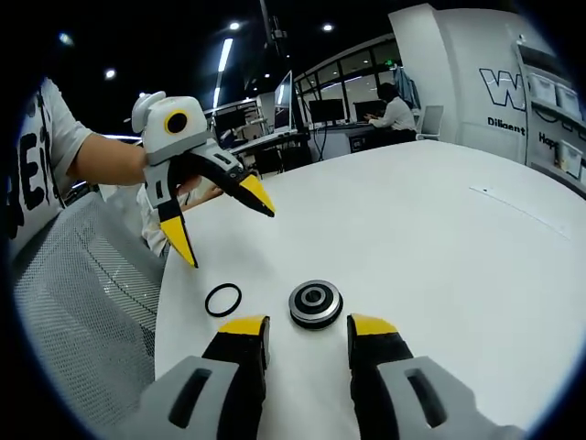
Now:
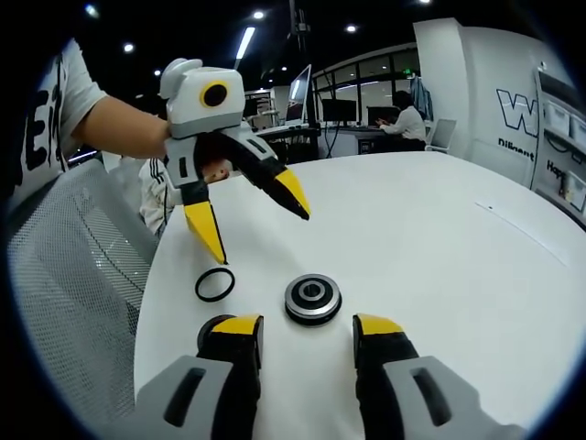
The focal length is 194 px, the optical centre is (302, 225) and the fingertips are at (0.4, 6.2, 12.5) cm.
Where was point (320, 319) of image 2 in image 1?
[323, 322]
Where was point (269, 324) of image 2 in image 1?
[276, 330]
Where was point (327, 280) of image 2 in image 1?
[327, 285]
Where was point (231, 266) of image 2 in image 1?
[235, 280]
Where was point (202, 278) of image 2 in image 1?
[211, 294]
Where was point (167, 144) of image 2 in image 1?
[145, 171]
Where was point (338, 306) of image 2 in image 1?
[339, 309]
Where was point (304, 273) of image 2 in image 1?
[305, 280]
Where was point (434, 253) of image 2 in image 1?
[429, 245]
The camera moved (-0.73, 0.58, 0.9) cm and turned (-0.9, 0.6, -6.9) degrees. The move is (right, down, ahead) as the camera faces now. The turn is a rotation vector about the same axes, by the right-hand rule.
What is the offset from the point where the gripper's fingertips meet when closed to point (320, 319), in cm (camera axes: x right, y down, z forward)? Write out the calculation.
Same point in image 1: (323, 322)
Lens distortion: small
Corrected for the turn = (323, 322) rotated by (0.9, -0.6, 6.9) degrees = (309, 320)
Disparity in x = 309 - 320 = -11 px
Pixels from centre = 309 - 302 = 7 px
Depth = (focal length * move right - pixels from centre * move ahead) / disparity = (194 * (-0.73) - 7 * 0.9) / (-11) = (-141.62 - 6.3) / (-11) = -147.92 / (-11) = 13.4 cm
Right of the camera ~ 1.4 cm
Down from the camera ~ 7.1 cm
Offset = (right, down, depth) - fingertips = (1.4, 7.1, 13.4) - (0.4, 6.2, 12.5) = (1.0, 0.9, 0.9) cm
Is that point where the fingertips would close? maybe
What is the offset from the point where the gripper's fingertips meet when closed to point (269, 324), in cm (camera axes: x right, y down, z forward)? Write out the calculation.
Same point in image 1: (276, 330)
Lens distortion: too large to triangulate
Depth ~ 13.5 cm
Right of the camera ~ -2.5 cm
Down from the camera ~ 7.6 cm
Offset = (right, down, depth) - fingertips = (-2.5, 7.6, 13.5) - (0.4, 6.2, 12.5) = (-2.9, 1.4, 1.0) cm
Is that point where the fingertips would close? maybe
